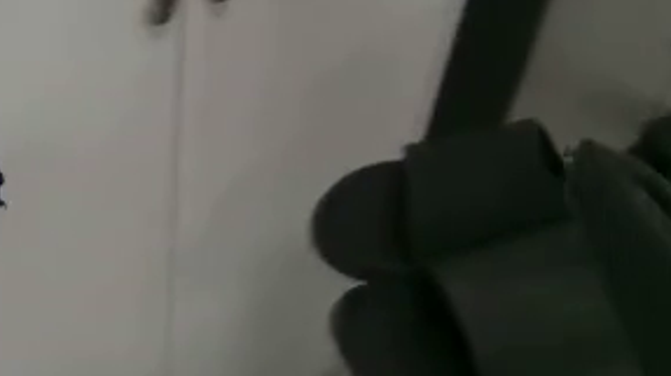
What distance separates the point at (220, 206) from the camera in mm?
Answer: Close to 333 millimetres.
Along the viewing direction, how far away is the point at (270, 101) in mm?
Answer: Somewhere near 320 millimetres.
What's the z-distance of the point at (197, 40) from the camera in mm?
Answer: Maybe 269 millimetres.
What's the range from the camera to the point at (38, 171) in mm?
Answer: Around 241 millimetres.
I want to know how far the point at (38, 171) is from the point at (270, 101). Give it in mm.
Answer: ~110 millimetres
Tell me the distance from the viewpoint to the point at (234, 318). Give it in mm.
Answer: The camera is 399 millimetres from the point at (234, 318).
what is distance of the point at (414, 38) to the camera
Give it in mm.
Answer: Somewhere near 386 millimetres.
